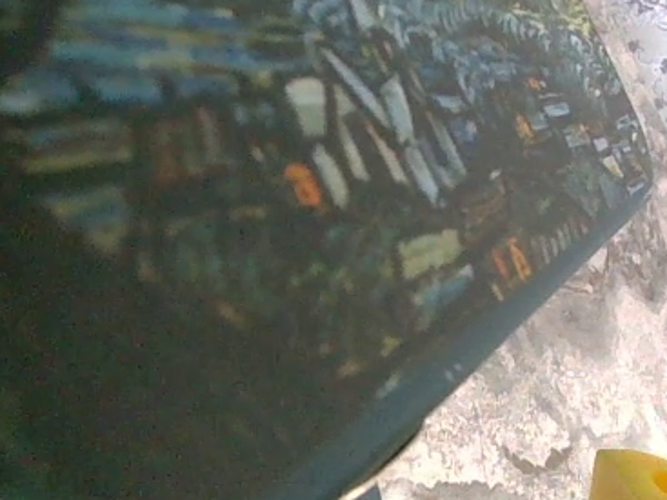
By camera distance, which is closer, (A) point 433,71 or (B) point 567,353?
(A) point 433,71

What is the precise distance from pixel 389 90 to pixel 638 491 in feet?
0.163

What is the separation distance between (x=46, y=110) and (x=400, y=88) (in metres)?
0.034

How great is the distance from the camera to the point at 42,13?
48 mm

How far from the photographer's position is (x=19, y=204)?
1.76 inches

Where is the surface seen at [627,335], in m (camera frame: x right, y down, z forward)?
(0.121, 0.035, 0.283)

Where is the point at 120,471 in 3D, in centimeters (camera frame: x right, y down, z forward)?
(-1.2, 1.3, 4.4)

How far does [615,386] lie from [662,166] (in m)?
0.245

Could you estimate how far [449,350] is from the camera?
0.063 metres

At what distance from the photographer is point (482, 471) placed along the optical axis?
174mm

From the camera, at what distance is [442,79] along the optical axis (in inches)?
2.92

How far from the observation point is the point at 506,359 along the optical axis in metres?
0.202

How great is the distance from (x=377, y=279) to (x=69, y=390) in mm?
25

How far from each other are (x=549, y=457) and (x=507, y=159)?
0.480ft

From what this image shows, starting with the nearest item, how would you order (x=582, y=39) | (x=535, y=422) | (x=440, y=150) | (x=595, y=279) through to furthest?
(x=440, y=150)
(x=582, y=39)
(x=535, y=422)
(x=595, y=279)

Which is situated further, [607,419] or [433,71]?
[607,419]

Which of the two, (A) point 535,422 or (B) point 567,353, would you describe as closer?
(A) point 535,422

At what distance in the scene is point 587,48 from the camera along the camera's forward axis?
10.1cm

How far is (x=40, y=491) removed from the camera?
4.2 cm

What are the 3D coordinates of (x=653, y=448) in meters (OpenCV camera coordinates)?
(0.120, 0.075, 0.259)

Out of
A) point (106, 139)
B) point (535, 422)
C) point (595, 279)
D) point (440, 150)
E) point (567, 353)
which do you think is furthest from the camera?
point (595, 279)

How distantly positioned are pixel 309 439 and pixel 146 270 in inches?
0.65

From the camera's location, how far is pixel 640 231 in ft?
1.152
